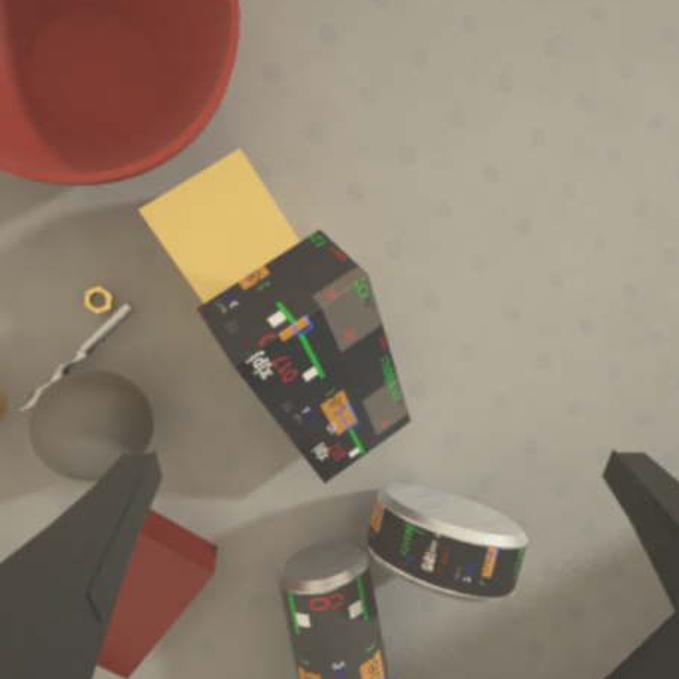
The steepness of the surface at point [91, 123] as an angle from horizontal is 0°.
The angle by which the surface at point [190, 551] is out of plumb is 1°.
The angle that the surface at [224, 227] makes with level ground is 0°.
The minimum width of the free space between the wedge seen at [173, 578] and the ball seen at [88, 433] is 2.9 cm.
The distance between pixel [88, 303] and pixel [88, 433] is 8.0 cm.
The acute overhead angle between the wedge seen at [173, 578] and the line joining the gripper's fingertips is 55°.
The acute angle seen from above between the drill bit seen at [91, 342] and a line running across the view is 45°.
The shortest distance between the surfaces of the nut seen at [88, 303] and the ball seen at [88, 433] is 3.3 cm.
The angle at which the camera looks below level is 79°.
